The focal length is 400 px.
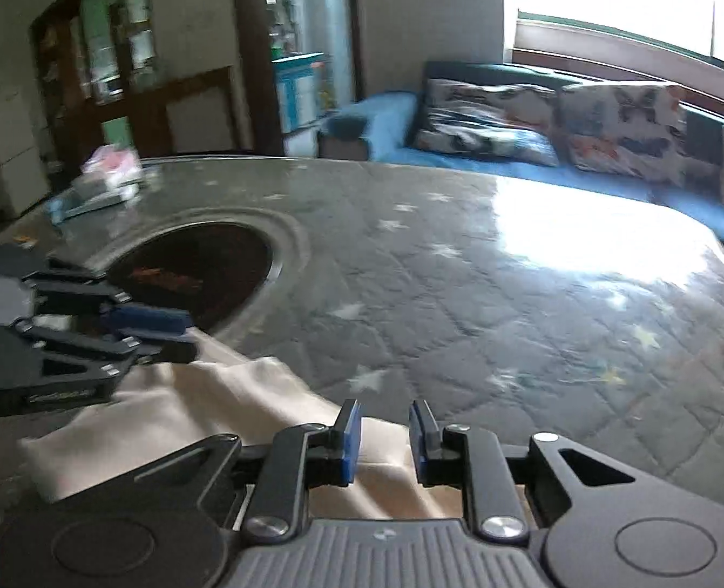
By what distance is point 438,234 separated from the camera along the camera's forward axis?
38.8cm

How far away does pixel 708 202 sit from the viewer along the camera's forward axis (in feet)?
4.01

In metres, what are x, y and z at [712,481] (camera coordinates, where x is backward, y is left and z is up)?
(-0.146, -0.207, -0.109)

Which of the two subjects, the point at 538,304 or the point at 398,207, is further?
the point at 398,207

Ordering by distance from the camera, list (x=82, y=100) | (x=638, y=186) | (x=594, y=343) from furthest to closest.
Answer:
(x=82, y=100), (x=638, y=186), (x=594, y=343)

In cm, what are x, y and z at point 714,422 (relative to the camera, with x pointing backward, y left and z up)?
(-17.8, -23.5, -8.3)

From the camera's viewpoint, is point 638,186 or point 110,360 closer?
point 110,360

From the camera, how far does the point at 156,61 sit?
7.590 ft

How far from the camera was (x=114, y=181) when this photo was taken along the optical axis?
0.61 m

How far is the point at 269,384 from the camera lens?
22.6cm

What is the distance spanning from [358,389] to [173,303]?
206mm

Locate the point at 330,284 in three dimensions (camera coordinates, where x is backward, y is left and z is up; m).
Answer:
(-0.335, 0.026, 0.008)

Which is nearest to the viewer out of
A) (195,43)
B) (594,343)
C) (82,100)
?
(594,343)

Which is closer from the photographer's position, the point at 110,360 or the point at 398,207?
the point at 110,360

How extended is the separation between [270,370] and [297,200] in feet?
0.99

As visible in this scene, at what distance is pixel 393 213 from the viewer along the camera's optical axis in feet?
1.42

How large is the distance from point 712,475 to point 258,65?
2859mm

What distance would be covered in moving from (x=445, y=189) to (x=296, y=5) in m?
4.11

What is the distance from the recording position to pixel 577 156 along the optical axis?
4.922 feet

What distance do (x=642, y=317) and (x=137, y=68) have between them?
143.10 inches

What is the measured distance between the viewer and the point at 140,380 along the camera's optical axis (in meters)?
0.24

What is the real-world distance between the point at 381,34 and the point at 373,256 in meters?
2.01

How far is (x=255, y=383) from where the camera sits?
224mm
